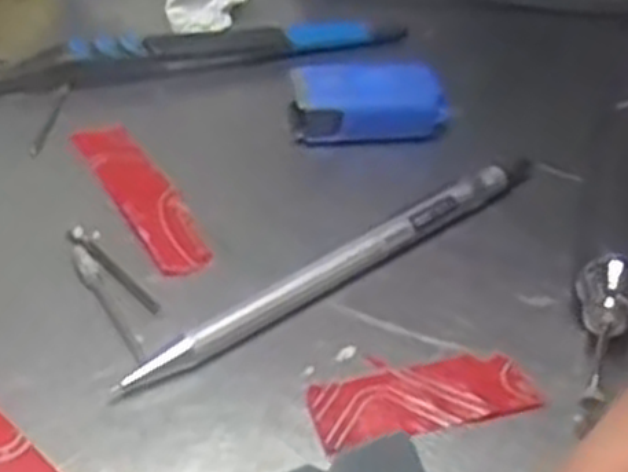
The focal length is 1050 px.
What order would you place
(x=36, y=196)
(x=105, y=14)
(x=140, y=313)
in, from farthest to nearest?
(x=105, y=14)
(x=36, y=196)
(x=140, y=313)

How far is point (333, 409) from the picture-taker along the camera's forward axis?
0.799ft

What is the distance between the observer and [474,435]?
0.24 metres

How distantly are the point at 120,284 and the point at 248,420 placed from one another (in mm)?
53

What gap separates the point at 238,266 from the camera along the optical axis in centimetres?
28.0

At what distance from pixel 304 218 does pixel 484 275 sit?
53mm

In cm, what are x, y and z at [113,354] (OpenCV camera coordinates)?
(-4.9, 2.9, 25.2)

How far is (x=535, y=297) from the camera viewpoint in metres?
0.28

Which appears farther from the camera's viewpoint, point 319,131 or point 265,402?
point 319,131

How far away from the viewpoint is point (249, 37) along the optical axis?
34.8 cm

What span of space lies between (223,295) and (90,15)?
0.508ft

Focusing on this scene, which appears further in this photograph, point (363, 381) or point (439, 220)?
point (439, 220)

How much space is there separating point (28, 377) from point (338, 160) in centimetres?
11.7

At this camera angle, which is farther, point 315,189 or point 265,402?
point 315,189

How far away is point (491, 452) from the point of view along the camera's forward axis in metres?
0.24

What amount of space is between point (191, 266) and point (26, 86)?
3.62 inches

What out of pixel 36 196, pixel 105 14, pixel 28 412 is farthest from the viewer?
pixel 105 14

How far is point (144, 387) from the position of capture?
246 mm

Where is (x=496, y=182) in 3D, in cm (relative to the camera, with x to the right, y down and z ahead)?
(5.2, -1.5, 29.9)

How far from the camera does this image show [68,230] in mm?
281

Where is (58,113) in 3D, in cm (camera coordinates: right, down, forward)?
(-7.7, -3.7, 31.9)

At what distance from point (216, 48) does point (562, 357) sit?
0.510ft

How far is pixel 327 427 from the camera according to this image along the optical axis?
0.24m
